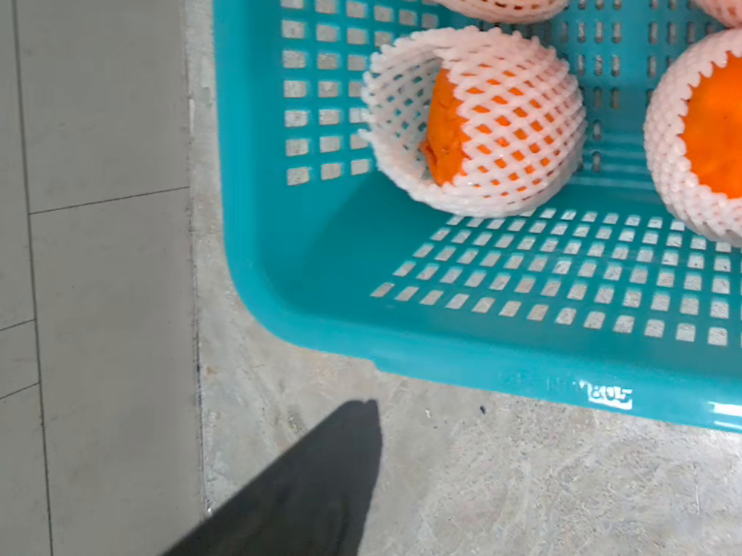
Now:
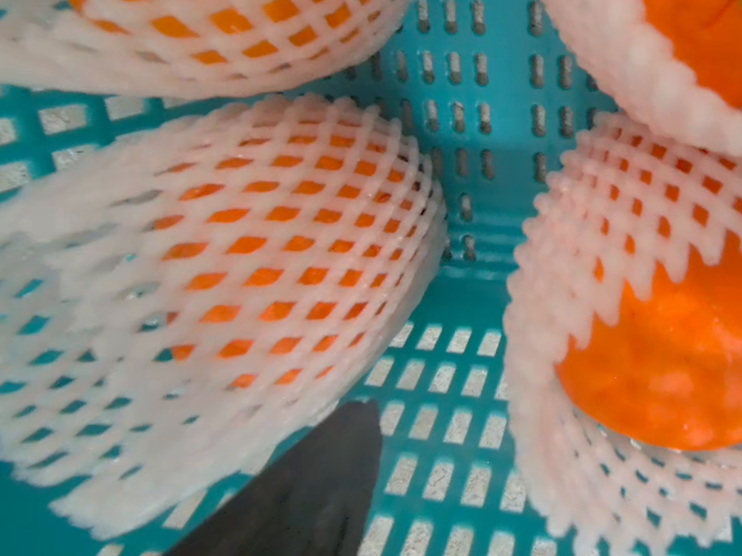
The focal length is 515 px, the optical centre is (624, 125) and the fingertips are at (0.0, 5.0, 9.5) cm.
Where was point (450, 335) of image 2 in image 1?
[582, 214]
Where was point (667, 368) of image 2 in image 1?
out of view
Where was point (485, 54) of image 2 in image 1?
[619, 23]
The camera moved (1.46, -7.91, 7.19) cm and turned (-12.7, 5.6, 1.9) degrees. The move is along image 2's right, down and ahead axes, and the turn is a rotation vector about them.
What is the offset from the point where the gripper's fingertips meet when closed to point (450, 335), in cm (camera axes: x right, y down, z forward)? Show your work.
Match in image 1: (582, 214)
Lens distortion: small
With the camera's turn undone = (582, 214) rotated by (12.7, -5.6, -1.9) degrees = (533, 101)
Parallax in y = 101 - 335 = -234 px
Pixels from centre = 101 - 125 = -24 px
Depth = (focal length · move down - pixels from centre · move ahead) / parallax = (515 · (-7.91) - (-24) · 7.19) / (-234) = (-4073.65 - (-172.56)) / (-234) = -3901.09 / (-234) = 16.7 cm
Right of the camera ≈ -5.6 cm
Down from the camera ≈ 6.4 cm
Offset = (right, down, depth) - fingertips = (-5.6, 6.4, 16.7) - (0.0, 5.0, 9.5) = (-5.6, 1.4, 7.2) cm
Is that point where the fingertips would close? no
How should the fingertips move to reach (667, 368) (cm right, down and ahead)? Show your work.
Match in image 1: out of view, so can't triangulate
Depth by eye ≈ 9.7 cm
Right of the camera ≈ 0.8 cm
Down from the camera ≈ 4.3 cm
Offset = (right, down, depth) - fingertips = (0.8, 4.3, 9.7) - (0.0, 5.0, 9.5) = (0.8, -0.7, 0.2) cm
Is that point where the fingertips would close? yes
